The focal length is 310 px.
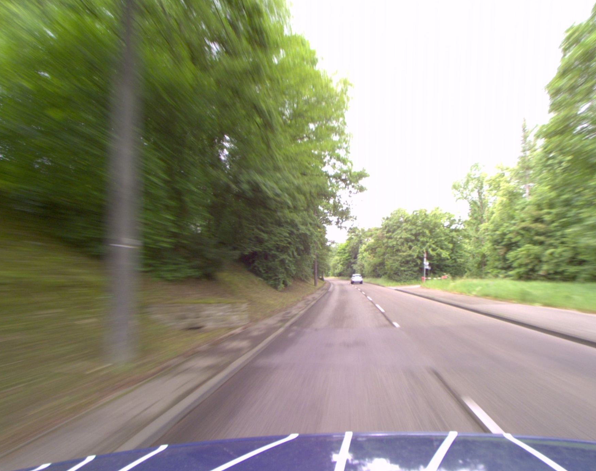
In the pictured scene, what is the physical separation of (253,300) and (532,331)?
35.6 ft

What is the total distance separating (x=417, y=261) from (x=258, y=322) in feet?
99.9

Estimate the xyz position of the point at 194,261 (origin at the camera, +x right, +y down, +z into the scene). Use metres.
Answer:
(-3.55, 0.99, 11.79)

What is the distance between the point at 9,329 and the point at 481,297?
18.7m

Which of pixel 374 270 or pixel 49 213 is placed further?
pixel 374 270

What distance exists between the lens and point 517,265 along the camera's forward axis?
23.7 m

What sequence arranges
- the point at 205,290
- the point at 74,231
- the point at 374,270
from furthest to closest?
the point at 374,270 > the point at 205,290 > the point at 74,231

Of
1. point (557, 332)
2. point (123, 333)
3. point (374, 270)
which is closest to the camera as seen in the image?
point (123, 333)

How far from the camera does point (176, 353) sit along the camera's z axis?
6299 mm

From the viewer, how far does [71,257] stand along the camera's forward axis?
27.7 feet

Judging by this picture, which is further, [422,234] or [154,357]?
[422,234]

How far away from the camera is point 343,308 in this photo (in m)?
15.0

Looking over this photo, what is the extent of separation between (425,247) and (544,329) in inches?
1218

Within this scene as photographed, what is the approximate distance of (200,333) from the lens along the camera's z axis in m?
8.38

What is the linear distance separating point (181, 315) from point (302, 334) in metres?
3.18

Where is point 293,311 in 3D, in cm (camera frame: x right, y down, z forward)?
(-12, 337, 1351)

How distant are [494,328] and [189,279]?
10.0m

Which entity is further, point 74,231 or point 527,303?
point 527,303

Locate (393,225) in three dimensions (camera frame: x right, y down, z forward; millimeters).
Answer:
(12950, -1324, 40082)

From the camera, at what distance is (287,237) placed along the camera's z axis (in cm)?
2055

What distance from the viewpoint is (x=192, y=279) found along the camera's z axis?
11804 millimetres

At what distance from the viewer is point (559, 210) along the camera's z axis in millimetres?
13035

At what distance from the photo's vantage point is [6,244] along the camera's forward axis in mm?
7514
